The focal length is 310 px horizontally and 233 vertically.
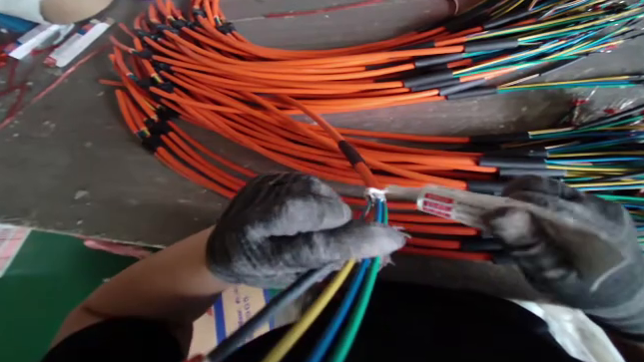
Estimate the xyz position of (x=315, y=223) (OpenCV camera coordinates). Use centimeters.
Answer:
(-0.3, 2.4, 15.1)

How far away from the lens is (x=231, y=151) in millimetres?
509

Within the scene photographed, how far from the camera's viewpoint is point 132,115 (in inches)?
22.08

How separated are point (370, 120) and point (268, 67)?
0.199 metres

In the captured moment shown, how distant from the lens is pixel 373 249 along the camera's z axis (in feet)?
0.503

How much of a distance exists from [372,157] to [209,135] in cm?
29.4

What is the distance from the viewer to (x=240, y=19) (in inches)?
22.49

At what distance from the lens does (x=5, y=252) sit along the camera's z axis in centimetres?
165.3

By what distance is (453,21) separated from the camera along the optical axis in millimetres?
423

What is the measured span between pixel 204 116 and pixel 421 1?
449mm

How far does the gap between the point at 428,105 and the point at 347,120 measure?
122mm

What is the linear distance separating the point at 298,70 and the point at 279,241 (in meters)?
0.393

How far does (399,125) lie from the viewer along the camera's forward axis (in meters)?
0.437

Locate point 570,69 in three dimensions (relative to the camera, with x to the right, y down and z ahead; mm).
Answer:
(334, -199, 382)

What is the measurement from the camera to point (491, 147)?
38.3 cm

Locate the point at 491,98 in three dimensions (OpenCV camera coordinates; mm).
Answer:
(231, -149, 400)

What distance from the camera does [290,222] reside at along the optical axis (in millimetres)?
149
